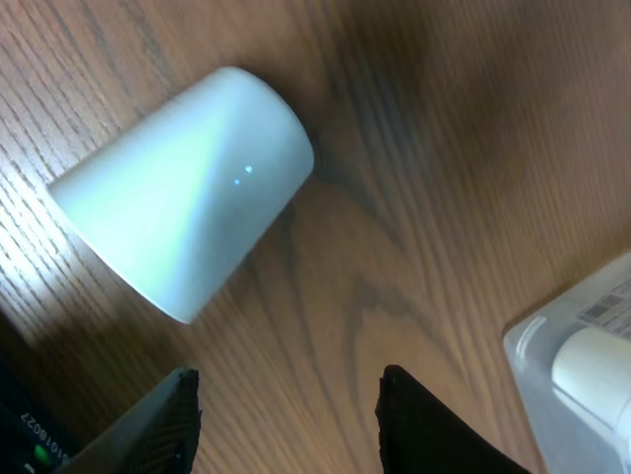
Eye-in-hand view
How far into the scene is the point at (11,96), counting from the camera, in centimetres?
around 17.2 cm
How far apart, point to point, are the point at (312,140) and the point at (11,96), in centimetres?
around 13.7 cm
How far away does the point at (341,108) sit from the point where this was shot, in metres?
around 0.219 m
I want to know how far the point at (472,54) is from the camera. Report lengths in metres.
around 0.235 m
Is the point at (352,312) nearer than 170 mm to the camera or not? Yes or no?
no
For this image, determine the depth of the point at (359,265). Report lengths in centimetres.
around 24.2 cm
